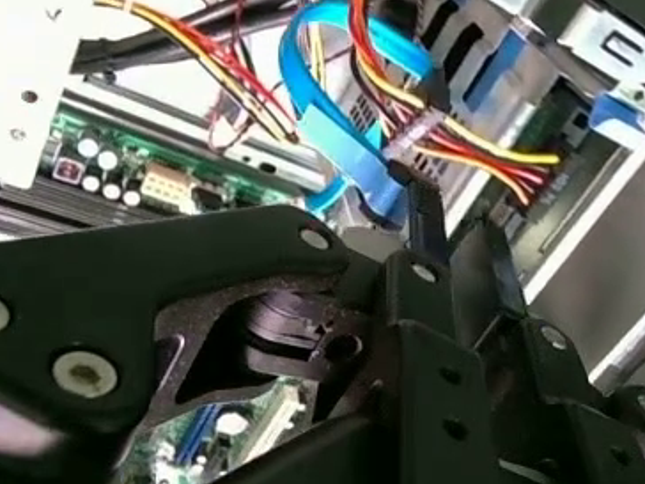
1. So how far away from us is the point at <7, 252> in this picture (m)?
0.083
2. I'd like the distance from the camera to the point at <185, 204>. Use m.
0.345
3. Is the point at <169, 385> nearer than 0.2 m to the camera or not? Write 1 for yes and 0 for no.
1
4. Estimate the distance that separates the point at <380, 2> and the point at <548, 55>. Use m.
0.106
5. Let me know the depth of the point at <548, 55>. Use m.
0.211
